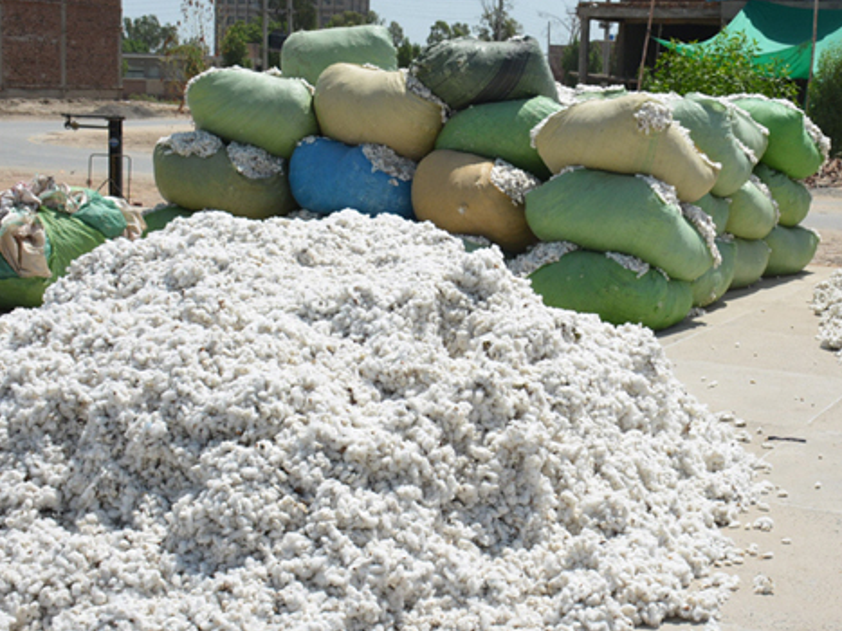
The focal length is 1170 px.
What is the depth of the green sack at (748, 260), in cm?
837.5
